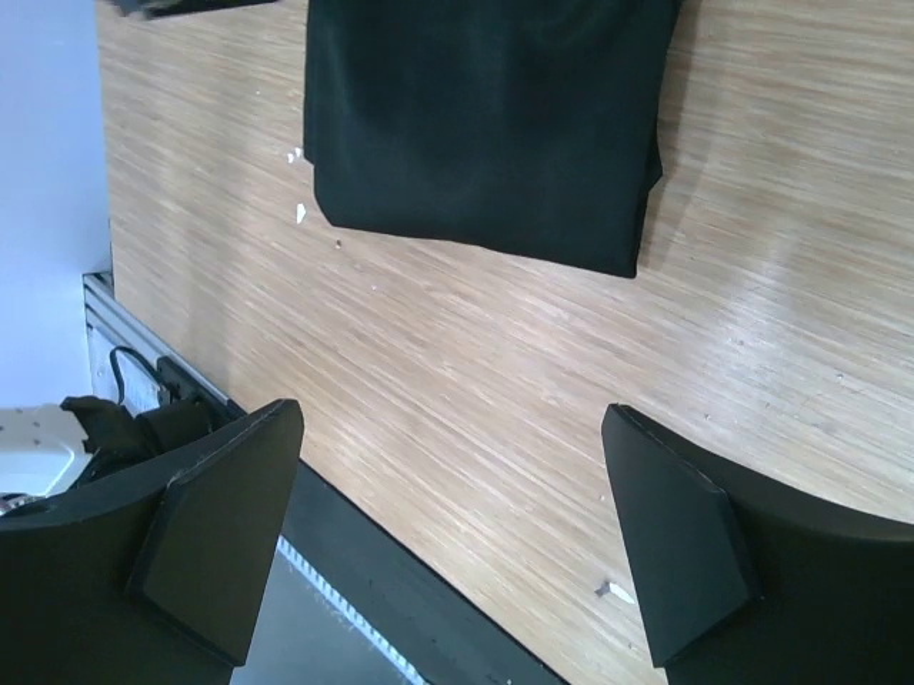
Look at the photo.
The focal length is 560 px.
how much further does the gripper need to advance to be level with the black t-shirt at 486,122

~20.1 centimetres.

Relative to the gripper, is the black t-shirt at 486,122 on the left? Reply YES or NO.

NO.

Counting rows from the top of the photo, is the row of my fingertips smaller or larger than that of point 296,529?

Smaller.

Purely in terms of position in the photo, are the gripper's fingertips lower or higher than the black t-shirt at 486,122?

Lower.

